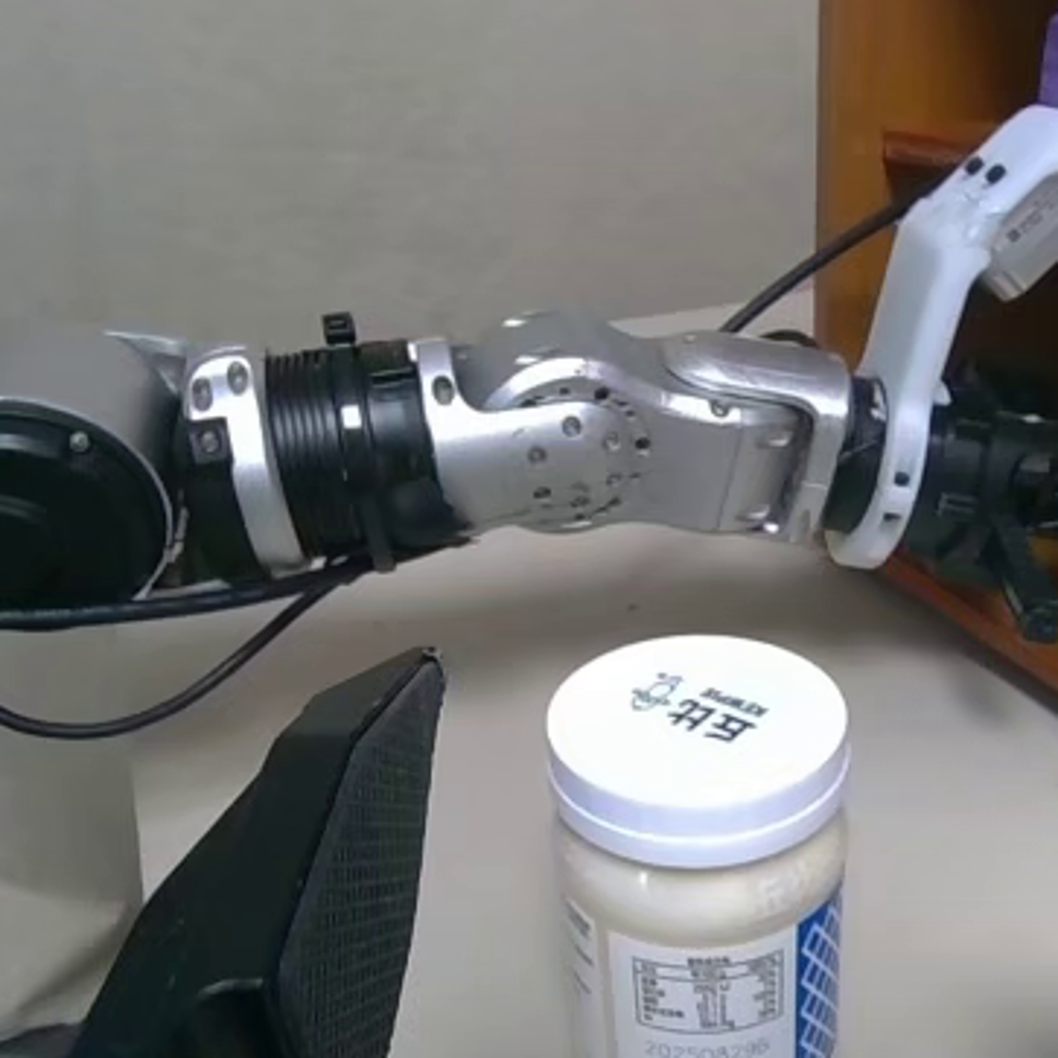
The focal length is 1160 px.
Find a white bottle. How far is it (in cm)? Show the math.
Location: (695, 744)
Edges: (563, 897), (840, 897)
Span in pixels = 840 - 563 = 277 px
True span ~ 5.0 cm
Distance from the camera = focal length * true span / span in pixels = 1160 * 5.0 / 277 = 20.9 cm
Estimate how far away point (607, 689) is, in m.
0.21
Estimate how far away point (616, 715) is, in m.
0.21
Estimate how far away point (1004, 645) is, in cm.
35.2
